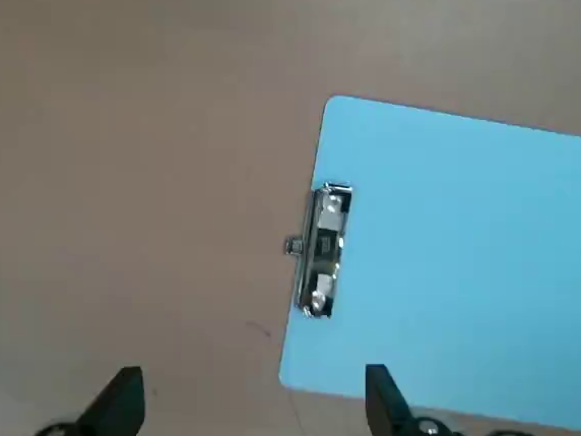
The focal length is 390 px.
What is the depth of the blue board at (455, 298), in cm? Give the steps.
Real size ≈ 22.0 cm
Edges: (440, 407), (482, 119)
Size in the image = √((482 − 440)² + (407 − 119)²) = 291 px
Distance from the camera = focal length × real size ÷ size in the image = 390 × 22.0 ÷ 291 = 29.5 cm
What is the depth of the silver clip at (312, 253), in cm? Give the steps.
Real size ≈ 9.4 cm
Edges: (303, 311), (325, 184)
Size in the image = √((325 − 303)² + (311 − 184)²) = 129 px
Distance from the camera = focal length × real size ÷ size in the image = 390 × 9.4 ÷ 129 = 28.4 cm
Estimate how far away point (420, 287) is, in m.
0.293
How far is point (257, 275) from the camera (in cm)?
29.1
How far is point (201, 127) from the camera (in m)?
0.277
